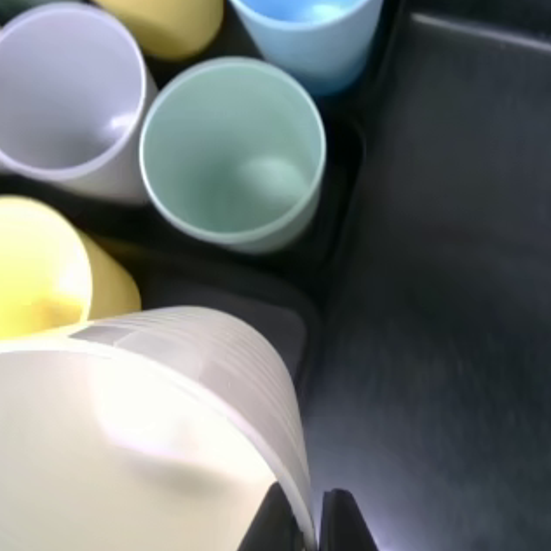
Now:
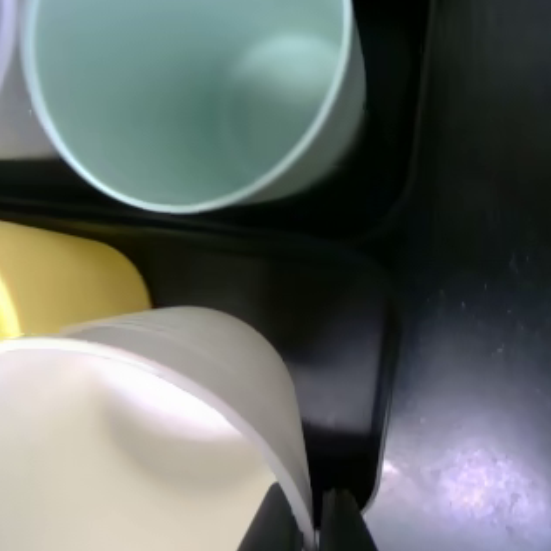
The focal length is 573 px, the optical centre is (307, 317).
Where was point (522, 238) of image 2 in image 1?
[396, 307]
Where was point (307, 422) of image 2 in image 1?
hidden
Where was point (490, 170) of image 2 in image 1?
[382, 263]
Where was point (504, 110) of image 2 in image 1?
[395, 230]
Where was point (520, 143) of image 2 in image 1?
[401, 251]
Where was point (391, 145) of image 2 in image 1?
[325, 237]
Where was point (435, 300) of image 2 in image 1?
[338, 338]
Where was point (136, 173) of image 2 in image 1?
[184, 216]
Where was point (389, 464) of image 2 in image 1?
hidden
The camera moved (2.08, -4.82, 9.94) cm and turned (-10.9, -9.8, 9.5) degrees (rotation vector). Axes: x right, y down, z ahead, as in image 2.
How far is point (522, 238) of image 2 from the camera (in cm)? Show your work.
Same point in image 1: (396, 307)
Lens distortion: small
Without the rotation = (396, 307) rotated by (10.9, 9.8, -9.5) degrees = (491, 169)
Parallax in y = 169 - 238 = -69 px
Pixels from centre = 169 - 317 = -148 px
Depth = (focal length * move down - pixels from centre * move ahead) / parallax = (573 * (-4.82) - (-148) * 9.94) / (-69) = (-2761.86 - (-1471.12)) / (-69) = -1290.74 / (-69) = 18.7 cm
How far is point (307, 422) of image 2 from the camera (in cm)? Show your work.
Same point in image 1: hidden, so can't triangulate
Estimated depth ≈ 21.7 cm
